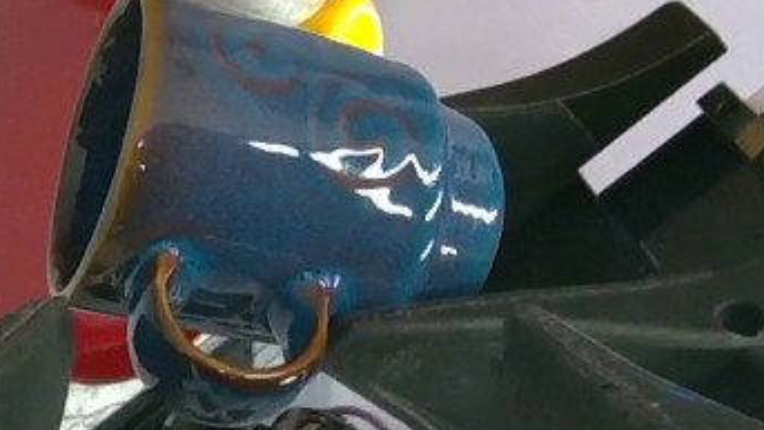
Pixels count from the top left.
<question>At which pixel can you see the mug, and how far away, in cm? Answer "n/a" if you can't see it.</question>
<answer>(266, 172), 15 cm</answer>
